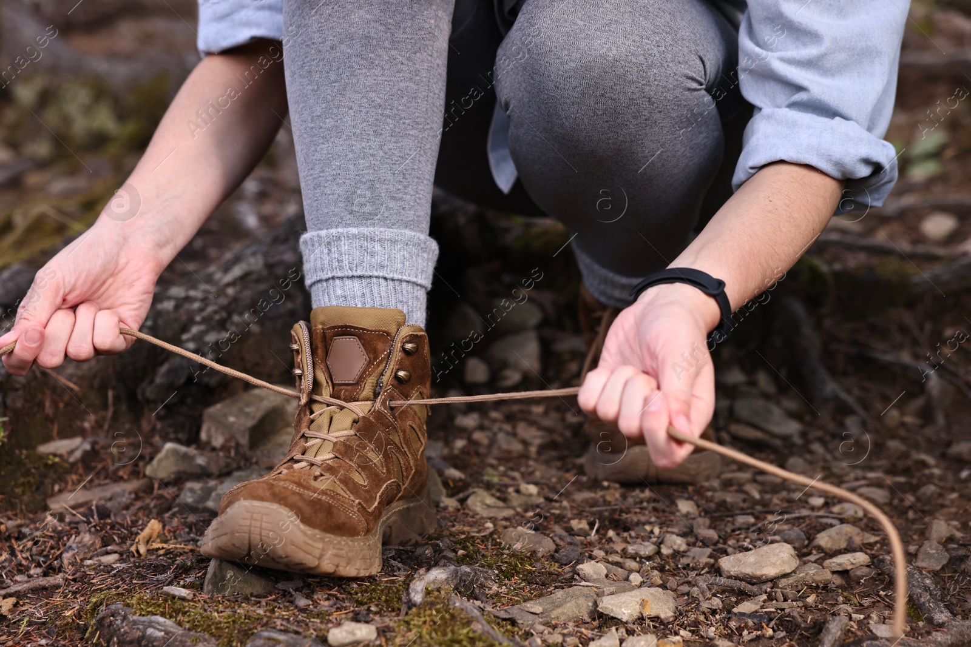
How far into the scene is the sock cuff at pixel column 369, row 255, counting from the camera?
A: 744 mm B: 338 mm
A
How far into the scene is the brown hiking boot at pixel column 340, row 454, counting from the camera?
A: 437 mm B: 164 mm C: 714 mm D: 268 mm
C
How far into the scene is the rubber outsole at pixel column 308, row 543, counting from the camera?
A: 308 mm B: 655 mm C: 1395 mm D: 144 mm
B
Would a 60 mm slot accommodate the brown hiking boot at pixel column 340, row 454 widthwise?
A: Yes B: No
B
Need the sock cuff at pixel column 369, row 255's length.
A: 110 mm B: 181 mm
A
